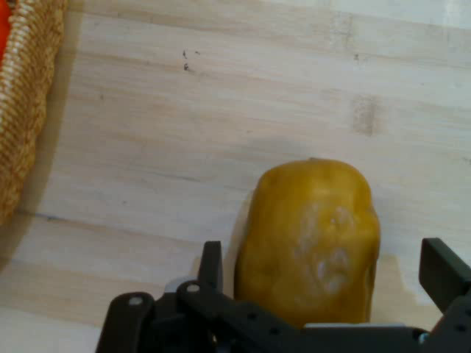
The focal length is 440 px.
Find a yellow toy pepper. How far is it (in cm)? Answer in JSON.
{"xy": [306, 265], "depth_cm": 16.8}
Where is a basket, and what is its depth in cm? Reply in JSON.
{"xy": [26, 71], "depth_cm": 17.7}
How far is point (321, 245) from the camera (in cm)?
16.9
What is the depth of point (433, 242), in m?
0.16
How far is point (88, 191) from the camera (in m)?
0.23
